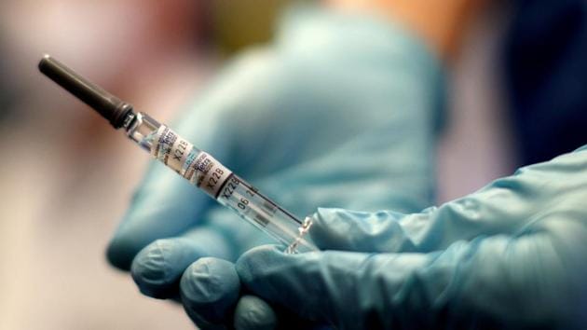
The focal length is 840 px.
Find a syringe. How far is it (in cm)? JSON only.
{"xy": [186, 159], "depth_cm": 19.4}
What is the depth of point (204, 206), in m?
0.228
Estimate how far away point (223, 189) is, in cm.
19.6
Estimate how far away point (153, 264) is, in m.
0.187
